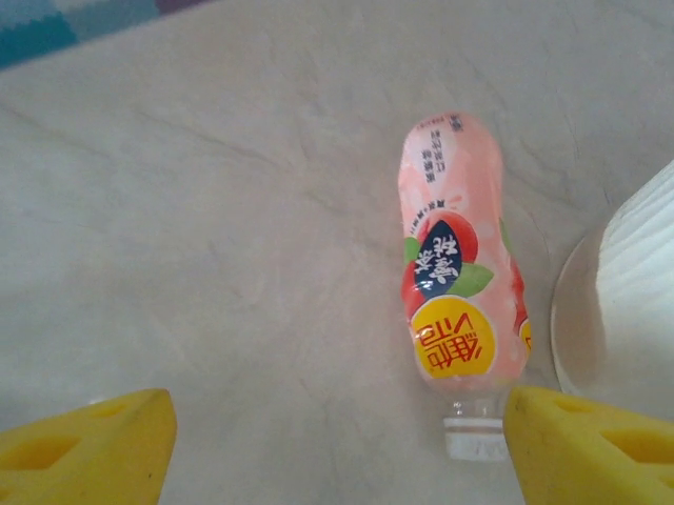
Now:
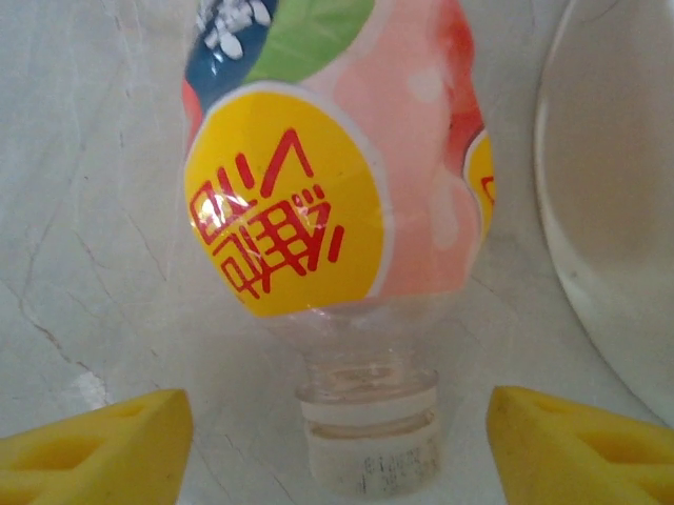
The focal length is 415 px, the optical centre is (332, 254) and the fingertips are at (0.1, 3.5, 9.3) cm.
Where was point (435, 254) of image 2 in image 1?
[510, 361]
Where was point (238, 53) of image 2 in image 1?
[444, 282]
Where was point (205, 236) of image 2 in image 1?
[423, 343]
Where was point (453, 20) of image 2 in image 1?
[517, 281]
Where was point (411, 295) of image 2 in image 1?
[500, 375]
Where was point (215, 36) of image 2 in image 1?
[434, 274]
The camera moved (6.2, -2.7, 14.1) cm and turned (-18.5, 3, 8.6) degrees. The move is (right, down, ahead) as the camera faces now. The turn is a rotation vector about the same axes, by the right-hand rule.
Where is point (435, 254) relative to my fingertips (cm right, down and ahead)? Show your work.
In image 1: (510, 361)
Lens distortion: too large to triangulate
Depth by eye ≈ 7.3 cm
Right of the camera = (x - centre x) * depth / focal length = (435 - 332) * 7.3 / 415 = 1.8 cm
Down from the camera = (y - centre y) * depth / focal length = (254 - 254) * 7.3 / 415 = 0.0 cm
Offset = (right, down, depth) - fingertips = (1.8, 0.0, 7.3) - (0.1, 3.5, 9.3) = (1.7, -3.5, -2.0) cm
If I closed now, would that point be between the fingertips? no
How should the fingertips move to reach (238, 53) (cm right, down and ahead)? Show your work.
In image 1: (444, 282)
Lens distortion: small
With the camera's turn undone = (444, 282) rotated by (18.5, -3, -8.6) degrees = (417, 130)
Shift in x = 417 - 238 = 179 px
Pixels from centre = 417 - 332 = 85 px
Depth = (focal length * move right - pixels from centre * move ahead) / shift = (415 * 6.2 - 85 * 14.1) / 179 = (2573 - 1198.5) / 179 = 1374.5 / 179 = 7.7 cm
Right of the camera = (x - centre x) * depth / focal length = (238 - 332) * 7.7 / 415 = -1.7 cm
Down from the camera = (y - centre y) * depth / focal length = (53 - 254) * 7.7 / 415 = -3.7 cm
Offset = (right, down, depth) - fingertips = (-1.7, -3.7, 7.7) - (0.1, 3.5, 9.3) = (-1.8, -7.2, -1.6) cm
If I closed now, would that point be between the fingertips? no
